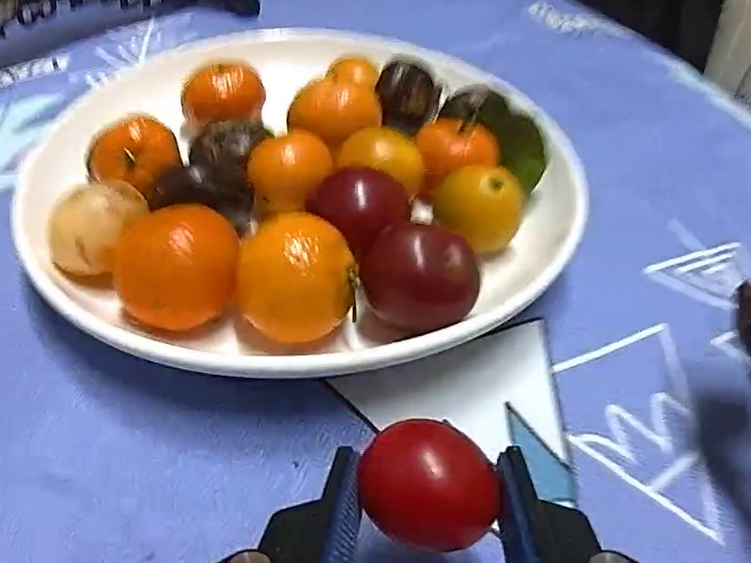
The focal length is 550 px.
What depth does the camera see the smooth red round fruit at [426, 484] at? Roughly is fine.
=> Around 4 inches.
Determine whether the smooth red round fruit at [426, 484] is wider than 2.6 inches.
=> Nope.
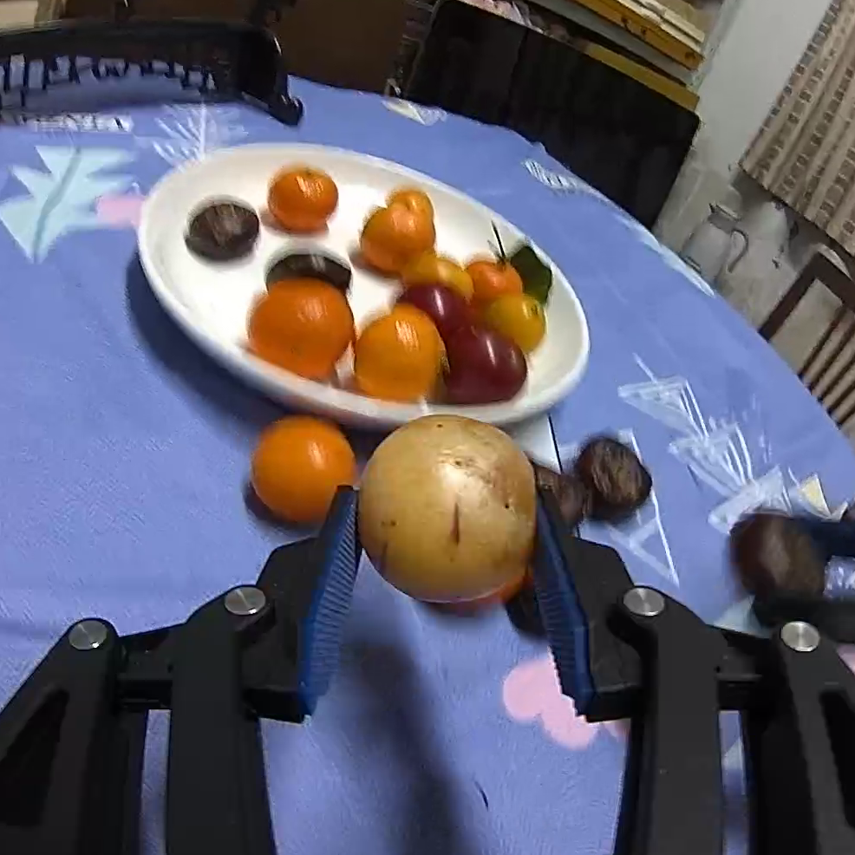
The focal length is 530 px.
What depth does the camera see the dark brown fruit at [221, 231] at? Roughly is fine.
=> Around 10 inches.
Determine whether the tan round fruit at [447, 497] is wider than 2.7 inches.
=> Nope.
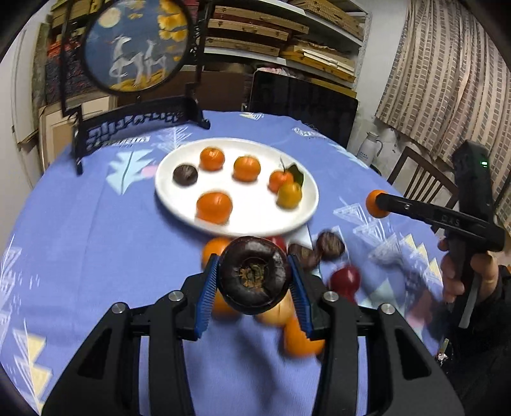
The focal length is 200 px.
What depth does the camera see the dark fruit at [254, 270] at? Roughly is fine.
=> Around 4 inches.
